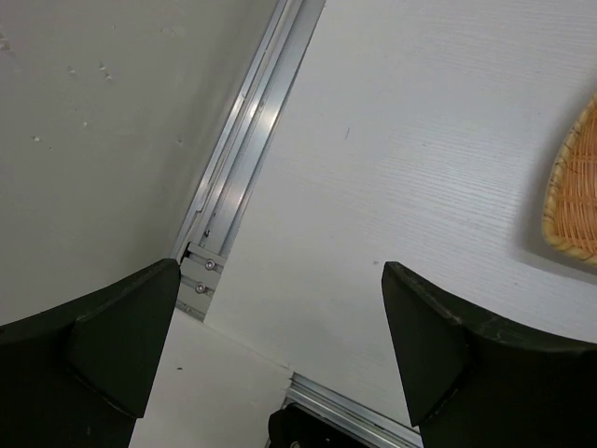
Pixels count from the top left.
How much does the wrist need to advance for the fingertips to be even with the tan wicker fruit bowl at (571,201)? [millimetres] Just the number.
130
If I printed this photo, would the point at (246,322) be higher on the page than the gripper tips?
no
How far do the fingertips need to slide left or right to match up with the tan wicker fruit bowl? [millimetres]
240 to the right
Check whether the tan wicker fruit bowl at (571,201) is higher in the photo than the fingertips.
yes
